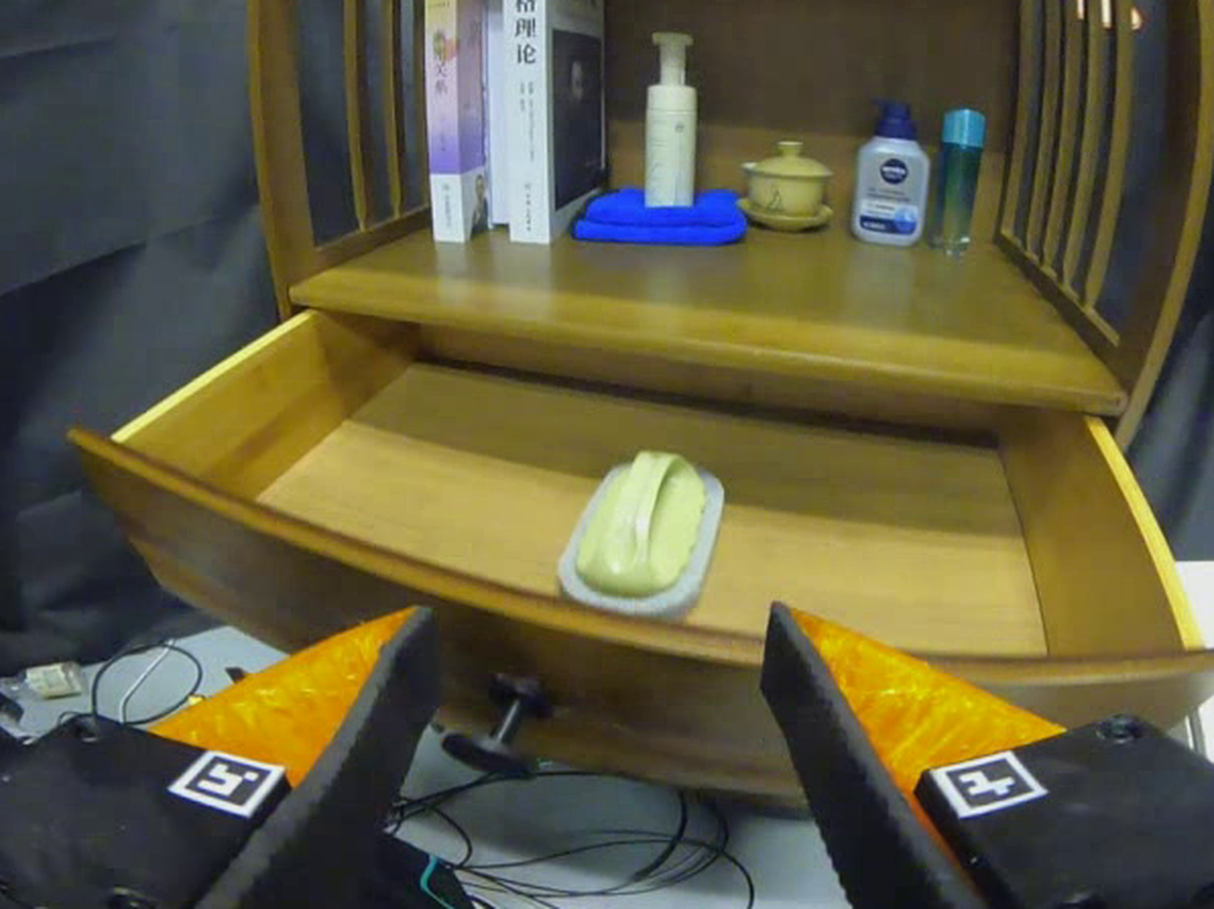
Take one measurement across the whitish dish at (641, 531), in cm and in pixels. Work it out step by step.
True span ≈ 7.5 cm
Edges: (583, 515), (713, 555)
Apparent span = √((713 - 583)² + (555 - 515)²) = 136 px
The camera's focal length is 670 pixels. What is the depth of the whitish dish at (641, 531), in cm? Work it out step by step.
Depth = focal length · true span / apparent span = 670 · 7.5 / 136 = 36.9 cm
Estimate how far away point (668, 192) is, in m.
0.551
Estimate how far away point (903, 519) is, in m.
0.380
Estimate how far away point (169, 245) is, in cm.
76.7
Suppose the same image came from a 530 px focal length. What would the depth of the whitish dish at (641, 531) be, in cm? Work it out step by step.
Depth = focal length · true span / apparent span = 530 · 7.5 / 136 = 29.2 cm
